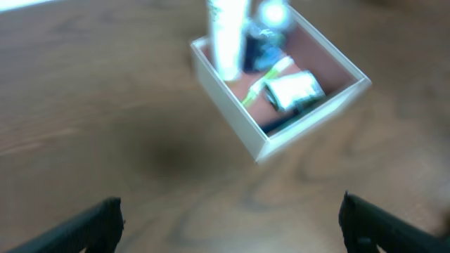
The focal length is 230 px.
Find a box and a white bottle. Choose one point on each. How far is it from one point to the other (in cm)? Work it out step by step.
Box: at (318, 57), depth ≈ 39.3 cm
White bottle: at (222, 50), depth ≈ 32.8 cm
Offset in the image plane ≈ 16.4 cm
Depth offset = 39.3 − 32.8 = 6.5 cm
Straight-line distance = √(offset in the image plane² + depth offset²) = √(16.4² + 6.5²) = 17.6 cm
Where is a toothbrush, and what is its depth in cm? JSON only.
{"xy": [285, 62], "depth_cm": 44.9}
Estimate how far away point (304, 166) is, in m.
0.364
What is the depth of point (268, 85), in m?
0.397
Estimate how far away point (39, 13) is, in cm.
48.3
